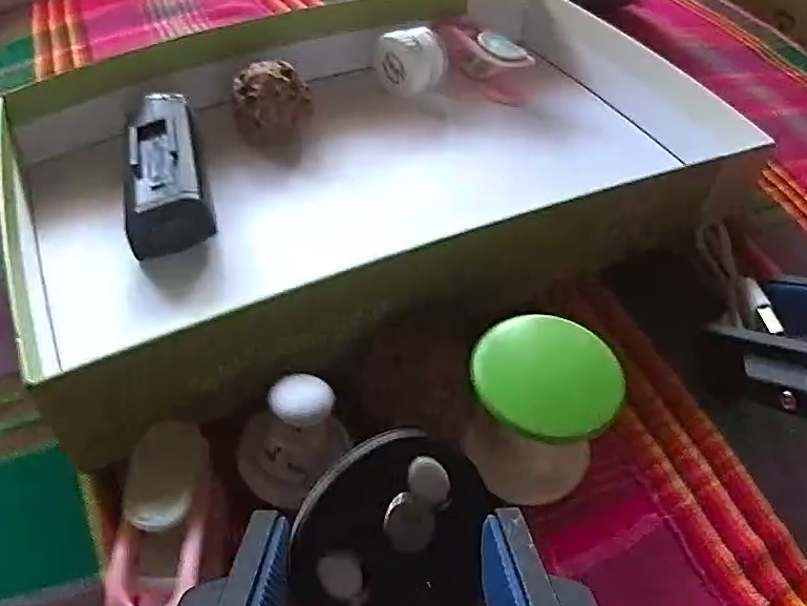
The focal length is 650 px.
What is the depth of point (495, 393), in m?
0.130
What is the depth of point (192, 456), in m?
0.128
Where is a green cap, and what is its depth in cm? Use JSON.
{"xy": [544, 376], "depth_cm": 13.3}
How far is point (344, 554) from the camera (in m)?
0.115
